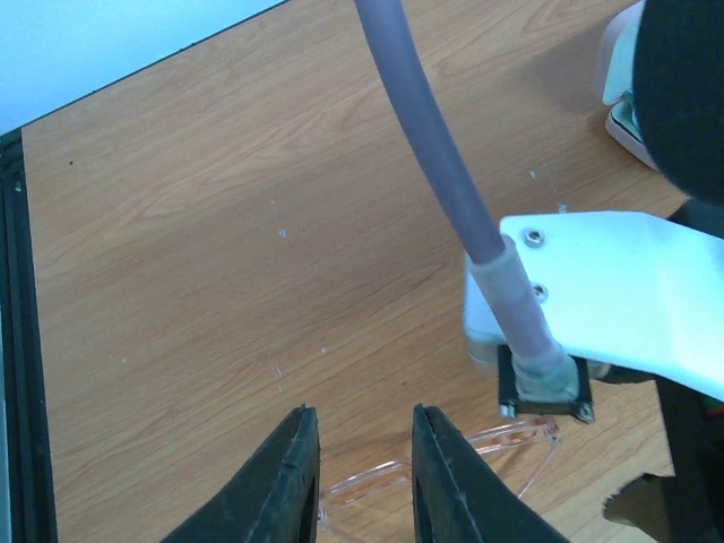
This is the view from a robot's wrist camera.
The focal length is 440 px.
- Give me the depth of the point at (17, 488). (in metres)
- Its depth is about 0.321m.
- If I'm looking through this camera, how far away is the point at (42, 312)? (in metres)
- The depth is 0.379m.
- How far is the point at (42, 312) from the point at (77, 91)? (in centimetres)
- They're about 29.2cm apart.
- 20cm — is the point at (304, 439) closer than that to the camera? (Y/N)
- Y
